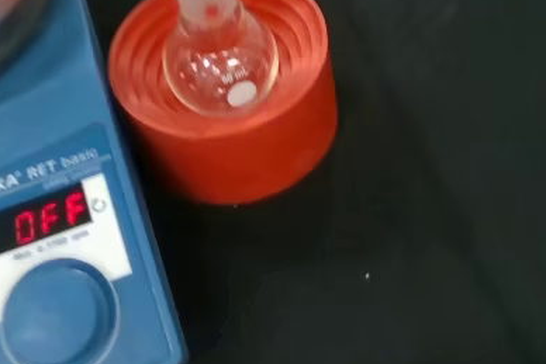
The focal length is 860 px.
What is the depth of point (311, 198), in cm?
35.8
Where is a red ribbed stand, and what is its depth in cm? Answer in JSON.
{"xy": [232, 159], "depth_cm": 34.0}
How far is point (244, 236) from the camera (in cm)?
35.2
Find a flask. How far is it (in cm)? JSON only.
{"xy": [220, 54], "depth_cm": 34.5}
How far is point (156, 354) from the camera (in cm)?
29.3
